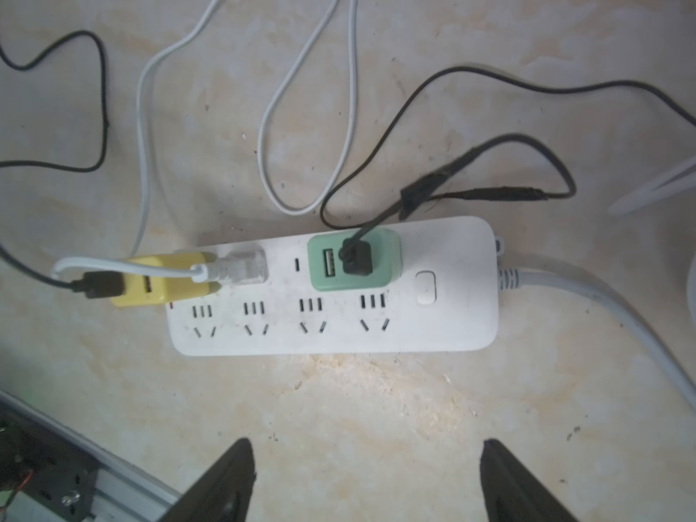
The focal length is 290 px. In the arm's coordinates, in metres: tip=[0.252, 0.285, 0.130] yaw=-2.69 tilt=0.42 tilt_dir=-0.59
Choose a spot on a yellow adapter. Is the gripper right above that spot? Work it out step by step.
Yellow adapter: pixel (158, 281)
Spot straight below the gripper: (401, 343)
Error right in the picture ≈ -0.131 m
Error up in the picture ≈ 0.037 m
Picture right, in the arm's axes = (cos(yaw), sin(yaw)) = (cos(-2.69), sin(-2.69)) = (-0.900, -0.436)
Picture up, in the arm's axes = (-sin(yaw), cos(yaw)) = (0.436, -0.900)
Move = error right · picture right + error up · picture up = -0.131 · (-0.900, -0.436) + 0.037 · (0.436, -0.900) = (0.134, 0.024) m
Goal = tip + move = (0.252, 0.285) + (0.134, 0.024) = (0.386, 0.309) m
Length of the move = √(0.134² + 0.024²) = 0.136 m
Lined up (within 0.02 m)? 0.136 ≥ 0.02, so no
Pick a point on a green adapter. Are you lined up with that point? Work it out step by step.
Green adapter: pixel (383, 268)
Spot straight below the gripper: (401, 343)
Error right in the picture ≈ -0.005 m
Error up in the picture ≈ 0.047 m
Picture right, in the arm's axes = (cos(yaw), sin(yaw)) = (cos(-2.69), sin(-2.69)) = (-0.900, -0.436)
Picture up, in the arm's axes = (-sin(yaw), cos(yaw)) = (0.436, -0.900)
Move = error right · picture right + error up · picture up = -0.005 · (-0.900, -0.436) + 0.047 · (0.436, -0.900) = (0.025, -0.040) m
Goal = tip + move = (0.252, 0.285) + (0.025, -0.040) = (0.277, 0.245) m
Length of the move = √(0.025² + (-0.040)²) = 0.047 m
Lined up (within 0.02 m)? 0.047 ≥ 0.02, so no
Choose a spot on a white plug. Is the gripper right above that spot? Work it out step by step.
White plug: pixel (245, 269)
Spot straight below the gripper: (401, 343)
Error right in the picture ≈ -0.094 m
Error up in the picture ≈ 0.041 m
Picture right, in the arm's axes = (cos(yaw), sin(yaw)) = (cos(-2.69), sin(-2.69)) = (-0.900, -0.436)
Picture up, in the arm's axes = (-sin(yaw), cos(yaw)) = (0.436, -0.900)
Move = error right · picture right + error up · picture up = -0.094 · (-0.900, -0.436) + 0.041 · (0.436, -0.900) = (0.102, 0.004) m
Goal = tip + move = (0.252, 0.285) + (0.102, 0.004) = (0.354, 0.289) m
Length of the move = √(0.102² + 0.004²) = 0.102 m
Lined up (within 0.02 m)? 0.102 ≥ 0.02, so no
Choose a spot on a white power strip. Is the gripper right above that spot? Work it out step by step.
White power strip: pixel (330, 335)
Spot straight below the gripper: (401, 343)
Error right in the picture ≈ -0.046 m
Error up in the picture ≈ 0.001 m
Picture right, in the arm's axes = (cos(yaw), sin(yaw)) = (cos(-2.69), sin(-2.69)) = (-0.900, -0.436)
Picture up, in the arm's axes = (-sin(yaw), cos(yaw)) = (0.436, -0.900)
Move = error right · picture right + error up · picture up = -0.046 · (-0.900, -0.436) + 0.001 · (0.436, -0.900) = (0.042, 0.019) m
Goal = tip + move = (0.252, 0.285) + (0.042, 0.019) = (0.294, 0.304) m
Length of the move = √(0.042² + 0.019²) = 0.046 m
Lined up (within 0.02 m)? 0.046 ≥ 0.02, so no
